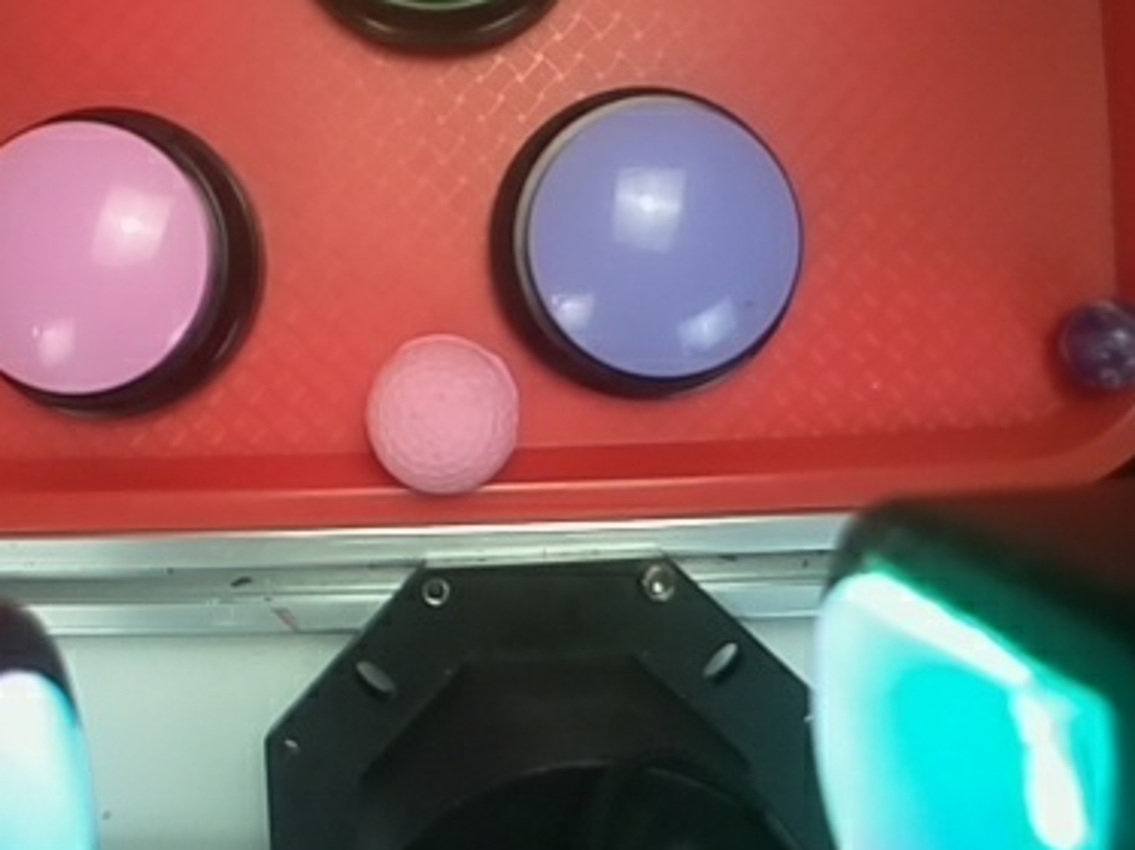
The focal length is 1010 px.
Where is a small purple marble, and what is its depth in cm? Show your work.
Position in the image: (1100, 347)
Edge pixels: (1109, 302), (1109, 393)
Apparent span = 393 - 302 = 91 px
True span ≈ 2.6 cm
Depth = focal length × true span / apparent span = 1010 × 2.6 / 91 = 28.9 cm
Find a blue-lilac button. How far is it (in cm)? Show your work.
Position in the image: (647, 238)
Edge pixels: (553, 138), (759, 344)
Apparent span = √((759 - 553)² + (344 - 138)²) = 291 px
True span ≈ 7.5 cm
Depth = focal length × true span / apparent span = 1010 × 7.5 / 291 = 26.0 cm
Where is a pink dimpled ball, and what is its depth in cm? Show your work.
Position in the image: (441, 411)
Edge pixels: (443, 335), (443, 493)
Apparent span = 493 - 335 = 158 px
True span ≈ 4.1 cm
Depth = focal length × true span / apparent span = 1010 × 4.1 / 158 = 26.2 cm
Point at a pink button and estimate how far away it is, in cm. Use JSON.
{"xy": [86, 256], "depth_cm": 25.0}
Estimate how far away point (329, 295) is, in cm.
28.5
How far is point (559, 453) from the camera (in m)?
0.283
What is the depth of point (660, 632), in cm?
25.2
